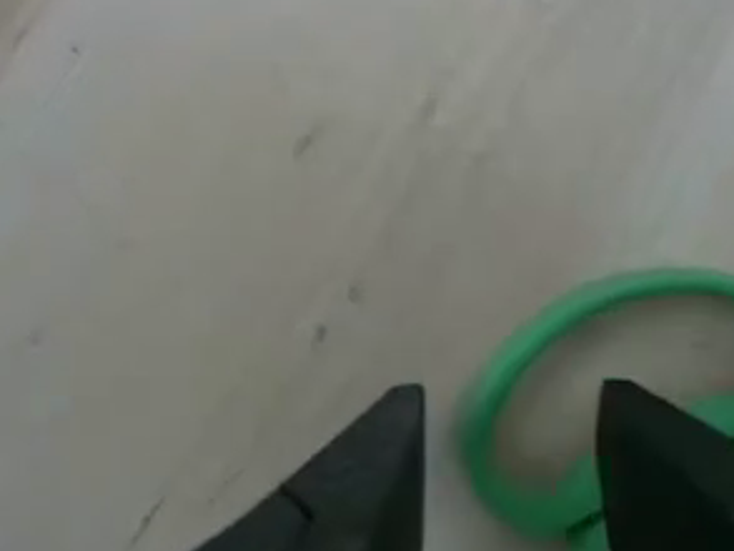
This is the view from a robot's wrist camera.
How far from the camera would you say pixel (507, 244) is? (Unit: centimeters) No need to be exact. 11 cm.
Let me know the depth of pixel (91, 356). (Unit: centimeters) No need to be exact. 11 cm.
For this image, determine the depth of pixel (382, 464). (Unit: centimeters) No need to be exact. 8 cm.
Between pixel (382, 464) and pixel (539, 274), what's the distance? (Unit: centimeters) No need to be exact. 4 cm.
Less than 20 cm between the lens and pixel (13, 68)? Yes.
